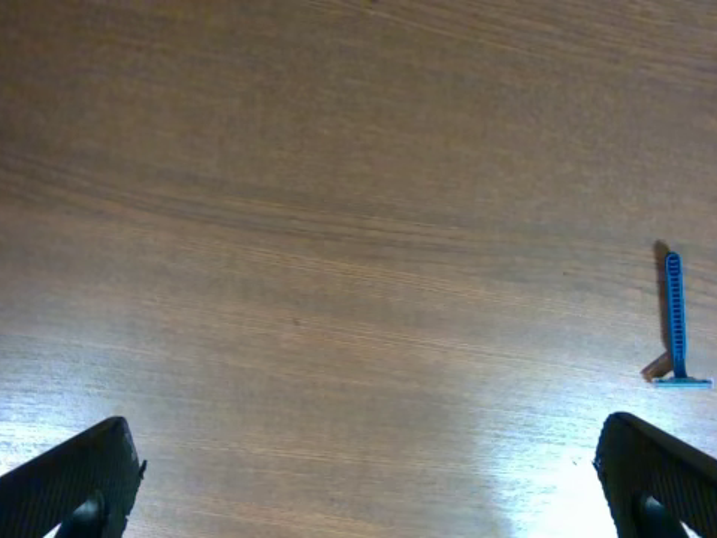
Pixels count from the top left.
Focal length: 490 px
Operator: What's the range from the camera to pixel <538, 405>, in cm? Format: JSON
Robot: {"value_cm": 39.8}
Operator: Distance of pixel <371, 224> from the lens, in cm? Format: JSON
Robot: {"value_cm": 37.1}
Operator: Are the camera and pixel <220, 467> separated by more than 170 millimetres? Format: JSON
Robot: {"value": true}
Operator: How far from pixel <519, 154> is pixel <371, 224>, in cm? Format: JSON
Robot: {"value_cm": 12.5}
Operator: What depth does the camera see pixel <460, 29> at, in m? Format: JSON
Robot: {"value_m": 0.350}
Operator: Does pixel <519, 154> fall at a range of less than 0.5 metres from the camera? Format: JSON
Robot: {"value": true}
